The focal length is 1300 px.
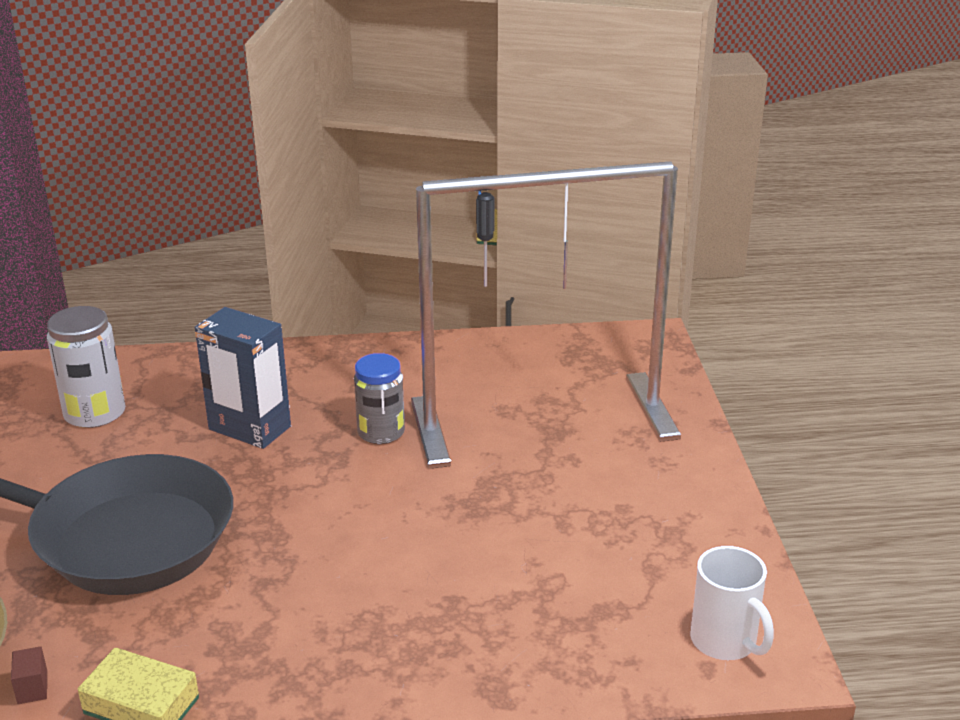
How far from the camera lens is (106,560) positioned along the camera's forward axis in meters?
1.540

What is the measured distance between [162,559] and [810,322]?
99.26 inches

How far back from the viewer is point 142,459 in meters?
1.651

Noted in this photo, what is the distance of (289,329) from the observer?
7.244 ft

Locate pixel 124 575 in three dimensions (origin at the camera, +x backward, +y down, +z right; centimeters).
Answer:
(-151.7, 25.2, -41.6)

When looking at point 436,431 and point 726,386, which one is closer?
point 436,431

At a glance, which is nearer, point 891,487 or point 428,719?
point 428,719

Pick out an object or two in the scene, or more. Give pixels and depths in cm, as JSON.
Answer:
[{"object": "screwdriver", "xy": [485, 223], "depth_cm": 160.3}, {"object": "jar", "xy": [85, 366], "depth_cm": 172.8}]

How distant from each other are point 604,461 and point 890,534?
54.87 inches

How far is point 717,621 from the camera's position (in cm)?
137.7

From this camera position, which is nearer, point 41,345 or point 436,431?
point 436,431

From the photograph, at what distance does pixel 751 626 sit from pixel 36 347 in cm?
195.1

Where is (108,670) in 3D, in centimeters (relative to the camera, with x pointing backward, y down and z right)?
(-134.1, 32.1, -38.4)

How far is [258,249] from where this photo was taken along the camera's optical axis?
4074mm

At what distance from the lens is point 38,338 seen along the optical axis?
283.0cm

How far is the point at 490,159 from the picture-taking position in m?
2.459

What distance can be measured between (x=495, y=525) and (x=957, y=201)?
128.54 inches

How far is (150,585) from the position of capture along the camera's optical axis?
148.5 cm
